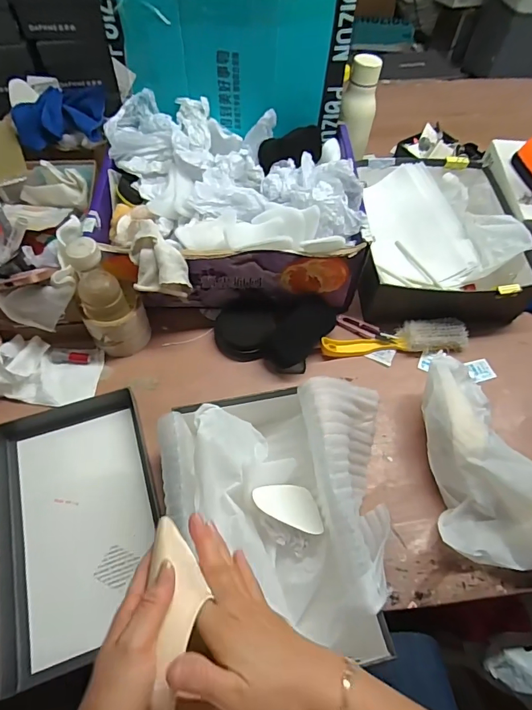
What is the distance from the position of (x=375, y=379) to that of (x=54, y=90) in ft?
2.38

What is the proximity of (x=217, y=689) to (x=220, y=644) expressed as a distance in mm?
31

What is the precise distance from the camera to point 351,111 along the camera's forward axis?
2.521ft

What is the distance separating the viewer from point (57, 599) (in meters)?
0.50

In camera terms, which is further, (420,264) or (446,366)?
(420,264)

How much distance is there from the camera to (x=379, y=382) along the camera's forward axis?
0.67 meters

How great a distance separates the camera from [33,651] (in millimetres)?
470

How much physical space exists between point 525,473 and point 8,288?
68.4 cm

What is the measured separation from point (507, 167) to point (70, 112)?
75.2cm

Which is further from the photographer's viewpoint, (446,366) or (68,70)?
(68,70)

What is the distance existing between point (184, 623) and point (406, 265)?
0.63 meters

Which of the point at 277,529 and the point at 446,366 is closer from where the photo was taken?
the point at 277,529

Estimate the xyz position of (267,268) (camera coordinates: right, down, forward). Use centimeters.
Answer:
(0.3, -12.5, 63.3)

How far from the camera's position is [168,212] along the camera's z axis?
2.163 feet

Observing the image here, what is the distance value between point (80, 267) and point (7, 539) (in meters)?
0.34

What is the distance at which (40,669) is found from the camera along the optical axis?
0.47 meters

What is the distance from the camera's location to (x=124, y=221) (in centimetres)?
65.6

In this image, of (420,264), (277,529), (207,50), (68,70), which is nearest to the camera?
(277,529)

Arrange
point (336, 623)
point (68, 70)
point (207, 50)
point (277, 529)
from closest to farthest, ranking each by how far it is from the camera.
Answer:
point (336, 623) < point (277, 529) < point (207, 50) < point (68, 70)

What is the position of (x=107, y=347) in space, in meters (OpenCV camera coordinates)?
(-0.239, -0.012, 0.661)

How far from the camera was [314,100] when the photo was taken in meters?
0.70

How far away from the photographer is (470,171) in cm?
80.0

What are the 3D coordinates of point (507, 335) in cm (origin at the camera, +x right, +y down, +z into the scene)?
(39.2, -3.1, 71.1)
